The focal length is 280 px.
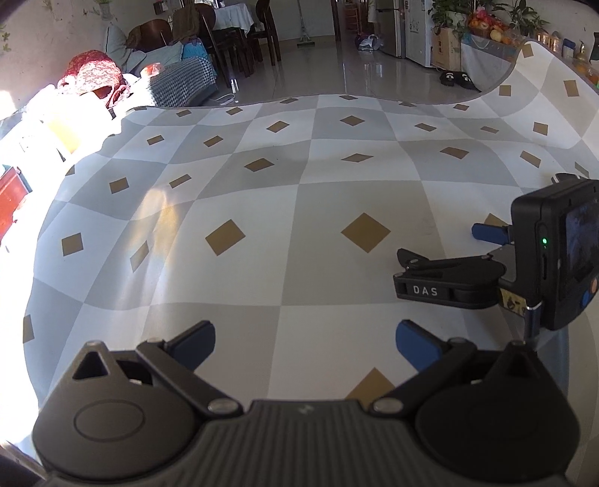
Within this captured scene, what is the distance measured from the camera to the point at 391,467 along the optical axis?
0.131 ft

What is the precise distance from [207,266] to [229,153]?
353mm

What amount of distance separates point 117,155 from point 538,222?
798 mm

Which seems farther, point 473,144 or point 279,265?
point 473,144

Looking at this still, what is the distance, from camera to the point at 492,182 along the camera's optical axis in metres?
0.35

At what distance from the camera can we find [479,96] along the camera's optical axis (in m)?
0.64

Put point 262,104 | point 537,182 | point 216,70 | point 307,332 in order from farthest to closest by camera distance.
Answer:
1. point 216,70
2. point 262,104
3. point 537,182
4. point 307,332

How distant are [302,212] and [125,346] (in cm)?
28.6

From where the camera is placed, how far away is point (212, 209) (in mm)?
384

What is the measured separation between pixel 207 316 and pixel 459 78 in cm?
219.1

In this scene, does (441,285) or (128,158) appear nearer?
(441,285)

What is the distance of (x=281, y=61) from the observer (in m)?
2.63

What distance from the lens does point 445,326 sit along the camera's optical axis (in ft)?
0.74

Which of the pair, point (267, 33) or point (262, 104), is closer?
point (262, 104)

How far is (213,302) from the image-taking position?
280mm

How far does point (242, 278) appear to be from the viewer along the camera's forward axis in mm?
296

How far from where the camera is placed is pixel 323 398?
0.20 meters

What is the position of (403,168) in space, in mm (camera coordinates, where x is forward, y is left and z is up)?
(384, -146, 135)

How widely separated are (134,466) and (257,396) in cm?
18.9

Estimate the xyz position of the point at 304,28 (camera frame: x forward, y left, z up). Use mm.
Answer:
(3363, 13, 3712)

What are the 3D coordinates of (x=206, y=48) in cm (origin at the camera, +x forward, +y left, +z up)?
(163.2, 78.4, 165.5)

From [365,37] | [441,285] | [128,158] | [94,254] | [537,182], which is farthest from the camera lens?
[365,37]

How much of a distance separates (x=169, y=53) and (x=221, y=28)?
2.132 ft
